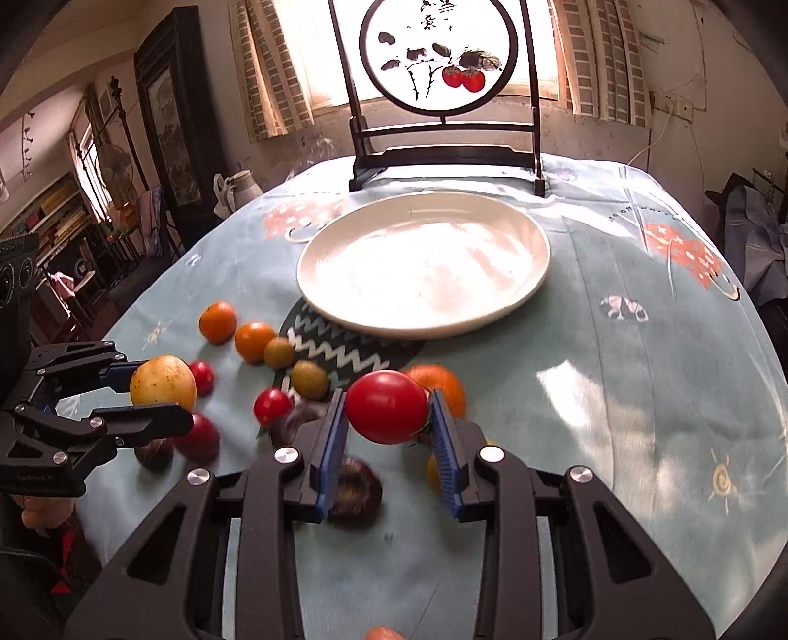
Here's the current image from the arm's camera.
Input: If a spotlight sweeping sideways lit the red tomato at column 384, row 405 first and then the orange fruit at column 220, row 318, which way was it moving, right or left?
a) left
b) right
Output: a)
Input: To push the red tomato at column 384, row 405 toward the orange fruit at column 220, row 318, which side of the red tomato at column 384, row 405 does my hand go on, right or left, from the camera's view?
a) left
b) right
Output: b)
Input: If air were blown at the yellow fruit at column 165, row 378 from the outside inward toward the photo's middle, which way would the yellow fruit at column 165, row 378 be pushed, left or right?
a) right
b) left
Output: a)
Input: If the arm reached for the image centre instead of the yellow fruit at column 165, row 378, which way would it be off from the yellow fruit at column 165, row 378, right or left?
a) left
b) right
Output: b)
Input: In a depth map coloured red for near and blue for far, would the red tomato at column 384, row 405 be redder than the orange fruit at column 220, row 318?
a) yes
b) no
Output: a)
